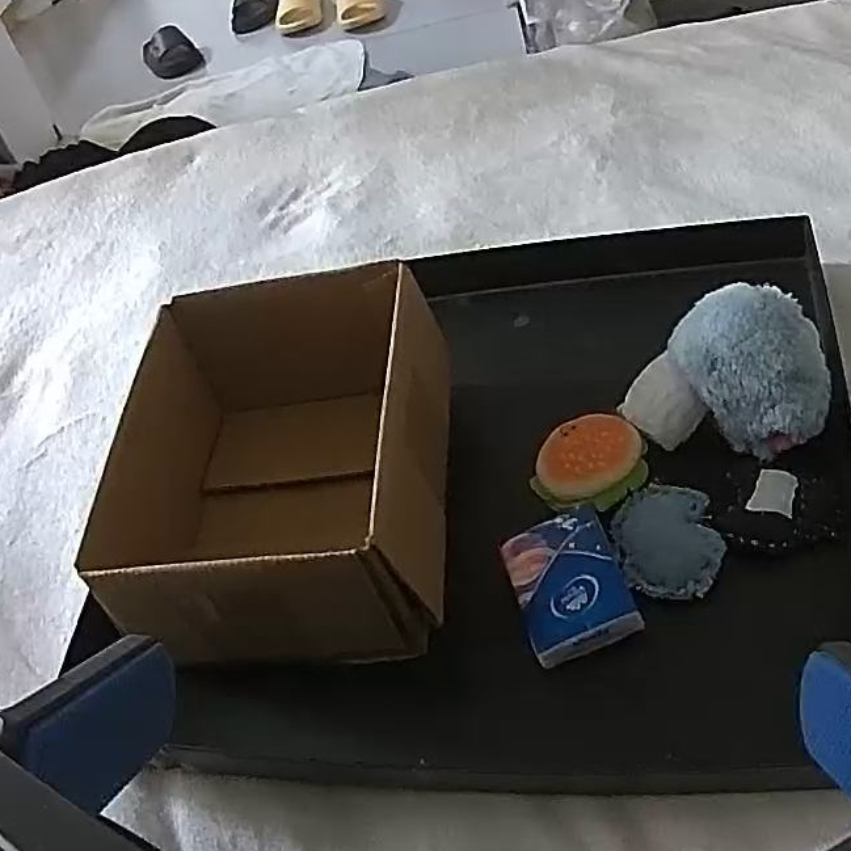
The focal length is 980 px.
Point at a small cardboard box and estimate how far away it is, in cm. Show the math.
Pixel: (272, 483)
Edge pixels: (106, 462), (445, 462)
Size in pixels = 445 - 106 = 339 px
Real size ≈ 17.8 cm
Distance = focal length · real size / size in pixels = 980 · 17.8 / 339 = 51.5 cm
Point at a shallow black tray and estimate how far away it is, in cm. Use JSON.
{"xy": [687, 707], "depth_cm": 42.0}
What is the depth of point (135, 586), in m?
0.42
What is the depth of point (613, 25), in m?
1.59
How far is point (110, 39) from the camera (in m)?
2.47
